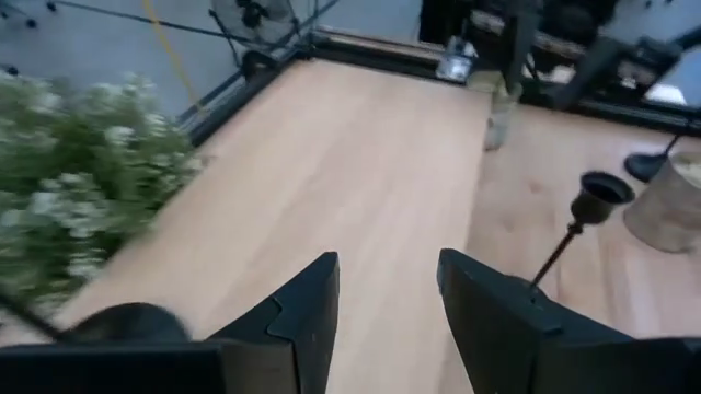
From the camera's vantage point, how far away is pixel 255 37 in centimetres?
260.7

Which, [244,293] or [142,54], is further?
[142,54]

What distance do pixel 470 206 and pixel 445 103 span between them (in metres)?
0.140

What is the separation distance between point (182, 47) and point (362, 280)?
9.983 ft

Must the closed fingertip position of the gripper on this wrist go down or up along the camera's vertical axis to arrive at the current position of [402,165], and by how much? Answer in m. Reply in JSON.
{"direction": "up", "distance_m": 0.047}

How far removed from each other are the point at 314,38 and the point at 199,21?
283.4cm

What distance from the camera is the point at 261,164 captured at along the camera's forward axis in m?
0.283

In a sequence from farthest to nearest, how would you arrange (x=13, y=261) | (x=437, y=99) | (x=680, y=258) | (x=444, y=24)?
(x=444, y=24)
(x=680, y=258)
(x=437, y=99)
(x=13, y=261)

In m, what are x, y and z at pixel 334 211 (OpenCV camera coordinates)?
(-0.013, 0.008, 0.249)

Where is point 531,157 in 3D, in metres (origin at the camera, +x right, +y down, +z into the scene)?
(0.268, -0.065, 0.531)

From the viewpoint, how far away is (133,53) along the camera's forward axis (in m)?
2.573

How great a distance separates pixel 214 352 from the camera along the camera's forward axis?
35mm

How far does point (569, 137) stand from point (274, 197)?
0.521 m

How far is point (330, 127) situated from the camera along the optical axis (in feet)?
1.050

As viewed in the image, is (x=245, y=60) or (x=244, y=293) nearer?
(x=244, y=293)

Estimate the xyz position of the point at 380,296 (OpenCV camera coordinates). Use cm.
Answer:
(1.6, 5.5, 20.4)

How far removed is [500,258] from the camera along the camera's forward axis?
39.8 centimetres

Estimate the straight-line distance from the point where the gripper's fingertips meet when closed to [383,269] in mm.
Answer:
110

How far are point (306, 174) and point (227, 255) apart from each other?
8.8cm

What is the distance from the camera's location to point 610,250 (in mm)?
411

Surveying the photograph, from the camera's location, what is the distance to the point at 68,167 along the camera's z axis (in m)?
0.216

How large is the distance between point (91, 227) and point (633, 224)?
1.770 ft

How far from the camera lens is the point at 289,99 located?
352 mm

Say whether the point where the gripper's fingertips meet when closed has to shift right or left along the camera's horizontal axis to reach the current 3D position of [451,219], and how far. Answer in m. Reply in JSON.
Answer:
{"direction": "right", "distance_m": 0.058}

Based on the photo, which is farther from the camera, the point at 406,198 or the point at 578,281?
the point at 578,281

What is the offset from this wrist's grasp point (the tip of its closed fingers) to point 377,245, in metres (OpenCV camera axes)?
(0.005, 0.010, 0.120)

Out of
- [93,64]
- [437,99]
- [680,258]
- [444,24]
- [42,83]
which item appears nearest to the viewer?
[42,83]
